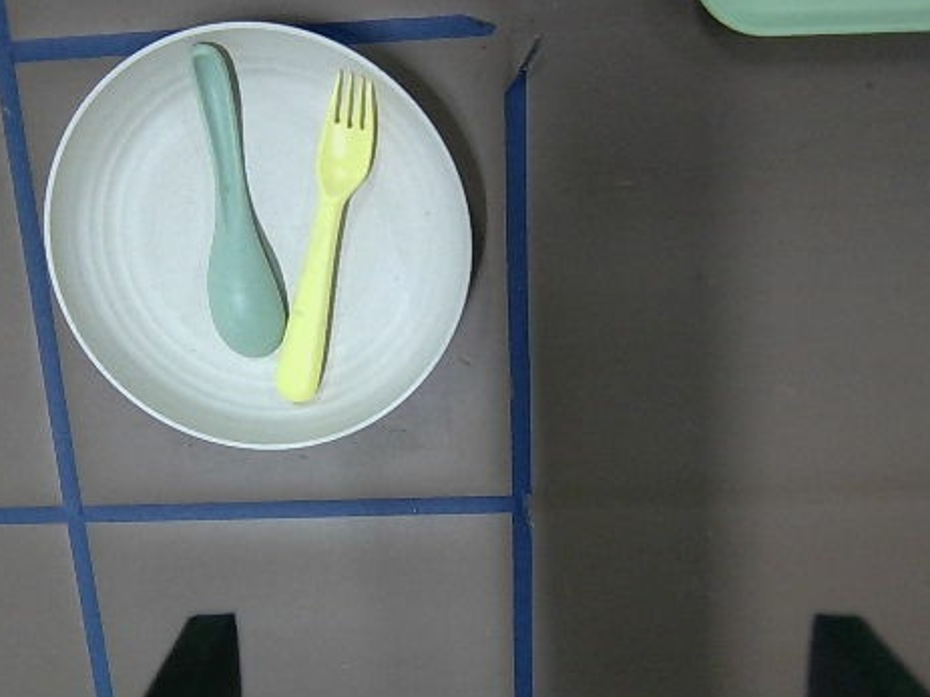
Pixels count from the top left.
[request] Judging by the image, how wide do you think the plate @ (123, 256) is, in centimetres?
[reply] 20.1 cm
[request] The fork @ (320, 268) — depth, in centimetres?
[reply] 44.9 cm
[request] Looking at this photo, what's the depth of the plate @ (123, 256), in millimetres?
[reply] 460 mm
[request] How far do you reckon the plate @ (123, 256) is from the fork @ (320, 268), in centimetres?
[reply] 9.9 cm
